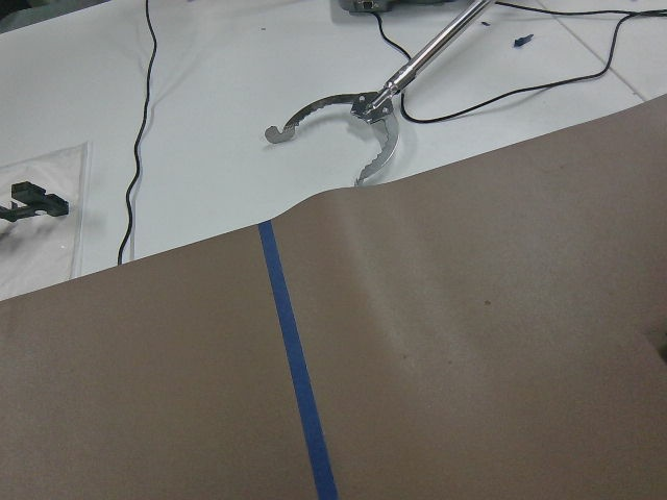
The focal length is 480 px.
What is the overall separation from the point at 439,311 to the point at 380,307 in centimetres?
3.6

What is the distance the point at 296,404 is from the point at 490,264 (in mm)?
149

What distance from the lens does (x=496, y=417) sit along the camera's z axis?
25.7 cm

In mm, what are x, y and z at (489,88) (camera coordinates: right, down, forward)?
(182, -193, 568)

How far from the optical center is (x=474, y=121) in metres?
0.540

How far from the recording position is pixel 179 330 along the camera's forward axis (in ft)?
1.042

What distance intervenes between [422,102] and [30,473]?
1.655 ft

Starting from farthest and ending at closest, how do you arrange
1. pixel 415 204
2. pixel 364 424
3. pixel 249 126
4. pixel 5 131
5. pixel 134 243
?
1. pixel 5 131
2. pixel 249 126
3. pixel 134 243
4. pixel 415 204
5. pixel 364 424

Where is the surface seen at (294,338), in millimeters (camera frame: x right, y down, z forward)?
(-25, 53, 301)

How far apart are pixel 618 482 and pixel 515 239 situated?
0.488 feet

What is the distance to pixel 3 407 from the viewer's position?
306 millimetres

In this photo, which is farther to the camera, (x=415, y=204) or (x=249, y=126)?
(x=249, y=126)

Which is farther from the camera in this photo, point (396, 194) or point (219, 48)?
point (219, 48)

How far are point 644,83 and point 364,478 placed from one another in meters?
0.532

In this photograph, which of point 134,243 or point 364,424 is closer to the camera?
point 364,424

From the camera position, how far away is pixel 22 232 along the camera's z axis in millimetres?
544

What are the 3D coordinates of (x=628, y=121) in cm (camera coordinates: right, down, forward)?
(22.0, -9.8, 36.0)

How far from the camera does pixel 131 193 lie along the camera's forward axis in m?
0.554

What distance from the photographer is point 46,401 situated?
0.997 feet

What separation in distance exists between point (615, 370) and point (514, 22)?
527 mm

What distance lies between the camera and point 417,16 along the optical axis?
669mm

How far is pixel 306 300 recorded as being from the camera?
1.035 ft

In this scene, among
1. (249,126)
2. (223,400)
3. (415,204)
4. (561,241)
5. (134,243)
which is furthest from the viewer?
(249,126)
